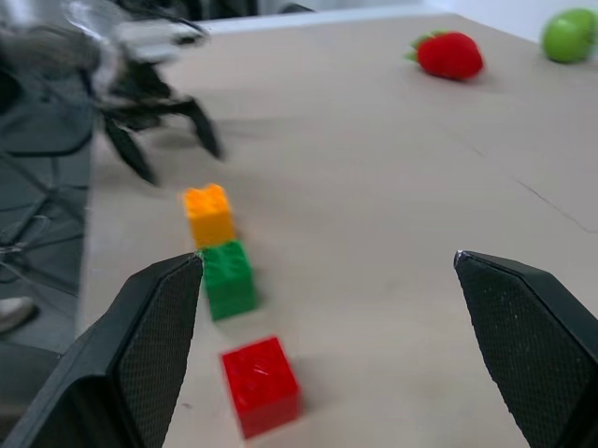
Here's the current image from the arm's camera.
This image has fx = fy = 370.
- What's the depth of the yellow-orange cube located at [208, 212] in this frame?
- 25 cm
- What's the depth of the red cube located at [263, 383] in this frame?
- 16 cm
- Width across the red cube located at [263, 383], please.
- 3 cm
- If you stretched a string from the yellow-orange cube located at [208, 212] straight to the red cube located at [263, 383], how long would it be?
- 12 cm
